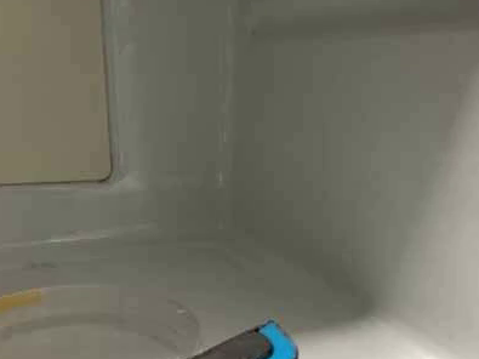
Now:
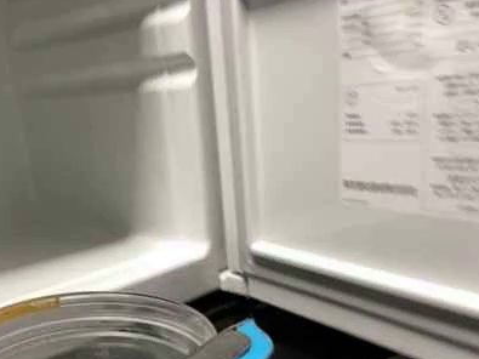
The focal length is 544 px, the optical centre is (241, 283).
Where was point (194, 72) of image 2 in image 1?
out of view
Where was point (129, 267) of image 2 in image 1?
out of view
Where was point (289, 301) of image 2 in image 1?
out of view
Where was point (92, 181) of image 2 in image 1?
[321, 199]
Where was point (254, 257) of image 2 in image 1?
out of view
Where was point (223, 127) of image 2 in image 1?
out of view
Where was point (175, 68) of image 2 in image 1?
out of view
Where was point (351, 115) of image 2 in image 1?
out of view
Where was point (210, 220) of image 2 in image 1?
out of view
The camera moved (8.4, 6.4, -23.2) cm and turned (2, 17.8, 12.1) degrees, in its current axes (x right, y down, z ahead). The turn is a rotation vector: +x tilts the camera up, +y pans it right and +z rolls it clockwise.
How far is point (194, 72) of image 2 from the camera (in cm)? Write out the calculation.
Same point in image 1: out of view, so can't triangulate
Estimated depth ~ 38.0 cm
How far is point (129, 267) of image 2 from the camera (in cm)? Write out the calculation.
Same point in image 1: out of view, so can't triangulate
Estimated depth ~ 40.6 cm
